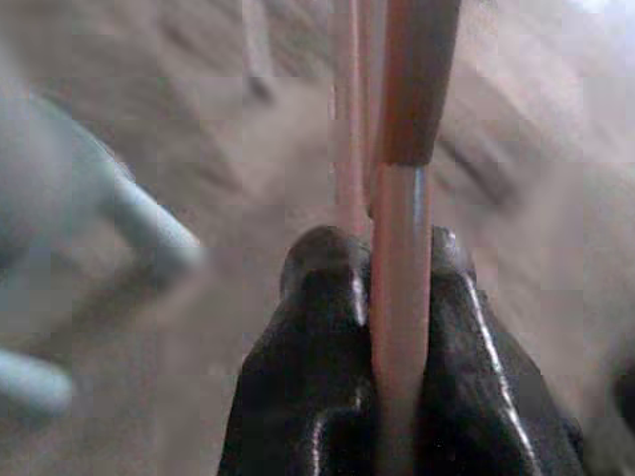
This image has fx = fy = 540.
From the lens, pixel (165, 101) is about 983 millimeters away.
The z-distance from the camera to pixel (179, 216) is 894 millimeters.
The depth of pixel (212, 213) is 892 millimeters.
